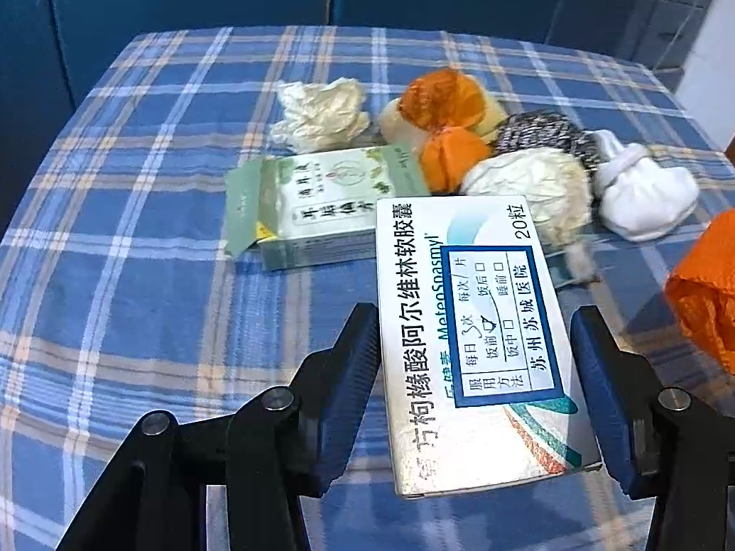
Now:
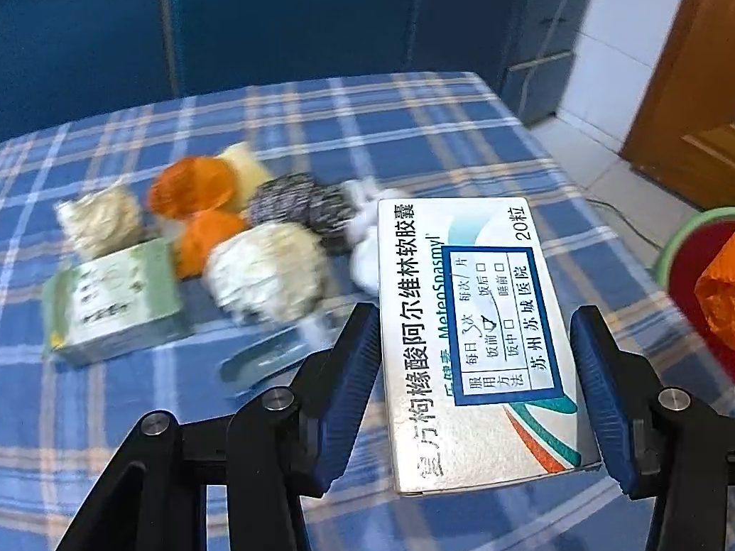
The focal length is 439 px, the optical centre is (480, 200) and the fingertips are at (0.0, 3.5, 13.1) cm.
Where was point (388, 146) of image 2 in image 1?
[593, 112]
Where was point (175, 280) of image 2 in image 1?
[425, 188]
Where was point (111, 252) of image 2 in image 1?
[339, 148]
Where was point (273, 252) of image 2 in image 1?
[561, 174]
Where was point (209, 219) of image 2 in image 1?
[459, 136]
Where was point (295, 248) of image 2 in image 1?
[576, 175]
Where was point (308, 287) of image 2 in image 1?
[585, 215]
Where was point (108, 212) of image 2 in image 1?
[348, 104]
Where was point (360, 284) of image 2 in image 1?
[609, 224]
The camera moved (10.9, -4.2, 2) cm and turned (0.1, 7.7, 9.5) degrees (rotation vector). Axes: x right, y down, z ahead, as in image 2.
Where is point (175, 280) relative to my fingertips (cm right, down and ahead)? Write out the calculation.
Match in image 1: (425, 188)
Lens distortion: too large to triangulate
Estimated depth ≈ 19.5 cm
Right of the camera ≈ -16.7 cm
Down from the camera ≈ 4.4 cm
From the fingertips = (right, down, depth) − fingertips = (-16.7, 4.4, 19.5) − (0.0, 3.5, 13.1) = (-16.7, 0.9, 6.4) cm
Is that point where the fingertips would close? no
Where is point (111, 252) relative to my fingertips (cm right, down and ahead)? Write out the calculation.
Match in image 1: (339, 148)
Lens distortion: too large to triangulate
Estimated depth ≈ 19.0 cm
Right of the camera ≈ -21.8 cm
Down from the camera ≈ 3.1 cm
From the fingertips = (right, down, depth) − fingertips = (-21.8, 3.1, 19.0) − (0.0, 3.5, 13.1) = (-21.8, -0.4, 5.9) cm
Is that point where the fingertips would close? no
